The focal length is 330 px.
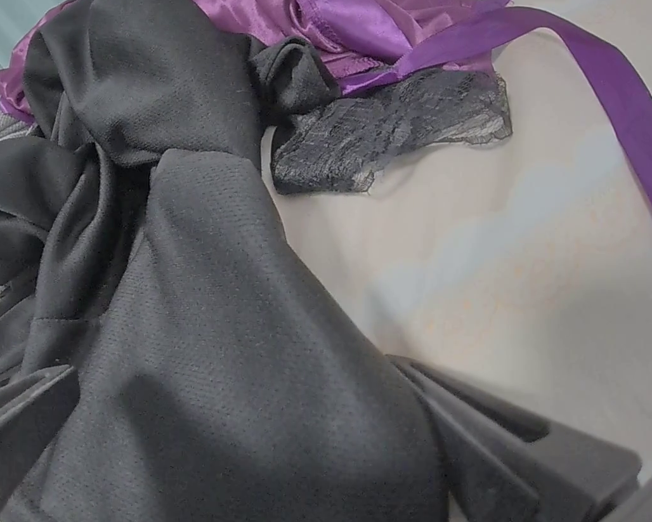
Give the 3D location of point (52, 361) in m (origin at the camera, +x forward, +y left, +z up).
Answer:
(0.095, 0.099, -0.043)

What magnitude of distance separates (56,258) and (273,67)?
128mm

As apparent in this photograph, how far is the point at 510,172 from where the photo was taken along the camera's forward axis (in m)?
0.104

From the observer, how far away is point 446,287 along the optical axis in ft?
0.305

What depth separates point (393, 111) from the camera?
12.5 cm

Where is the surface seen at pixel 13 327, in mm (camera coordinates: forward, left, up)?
(113, 147, -40)

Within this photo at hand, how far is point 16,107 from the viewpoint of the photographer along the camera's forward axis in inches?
6.38

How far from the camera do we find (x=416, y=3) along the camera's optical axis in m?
0.144

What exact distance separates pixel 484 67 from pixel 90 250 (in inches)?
7.27

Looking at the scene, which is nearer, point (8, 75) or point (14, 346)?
point (14, 346)

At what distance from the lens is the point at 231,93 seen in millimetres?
120

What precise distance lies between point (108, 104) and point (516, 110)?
180 mm

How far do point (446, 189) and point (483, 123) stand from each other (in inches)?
1.26

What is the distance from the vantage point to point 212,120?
116mm

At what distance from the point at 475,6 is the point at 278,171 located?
135mm

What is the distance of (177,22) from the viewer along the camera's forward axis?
0.388ft

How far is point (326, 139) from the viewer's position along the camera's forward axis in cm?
13.0

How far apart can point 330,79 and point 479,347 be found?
0.118 metres

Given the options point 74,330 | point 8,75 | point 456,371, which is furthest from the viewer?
point 8,75

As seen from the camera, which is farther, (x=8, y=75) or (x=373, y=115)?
(x=8, y=75)

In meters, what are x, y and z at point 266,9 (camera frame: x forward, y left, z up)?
(0.143, 0.024, 0.133)

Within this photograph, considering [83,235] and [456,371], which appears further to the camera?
[83,235]

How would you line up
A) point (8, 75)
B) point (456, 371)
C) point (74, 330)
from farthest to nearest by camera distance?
point (8, 75) > point (74, 330) > point (456, 371)
